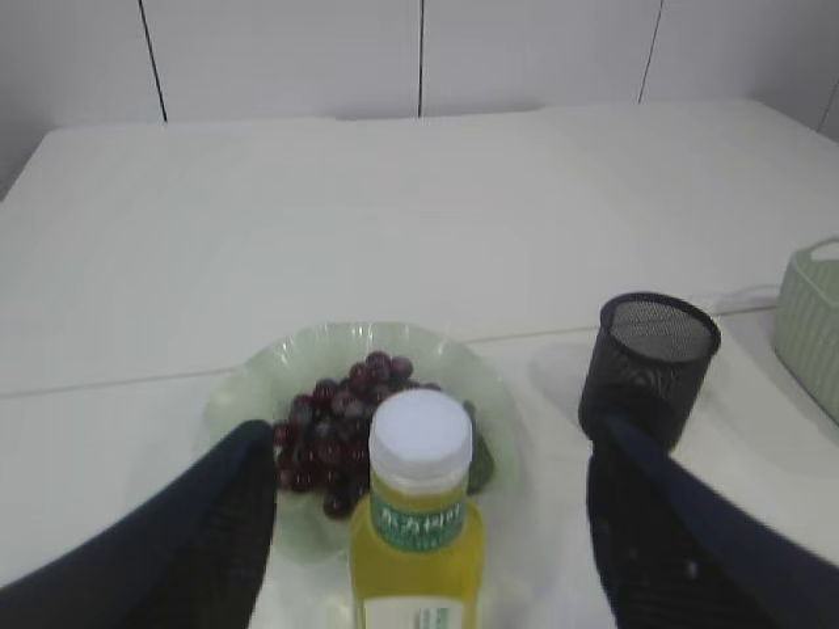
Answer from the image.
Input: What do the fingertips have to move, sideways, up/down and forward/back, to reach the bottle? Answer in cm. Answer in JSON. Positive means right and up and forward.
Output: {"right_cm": -0.4, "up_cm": -10.9, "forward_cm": 10.7}
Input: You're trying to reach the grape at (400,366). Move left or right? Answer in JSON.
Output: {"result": "left"}
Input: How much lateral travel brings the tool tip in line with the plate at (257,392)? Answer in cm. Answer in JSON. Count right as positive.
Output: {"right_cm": -12.5}
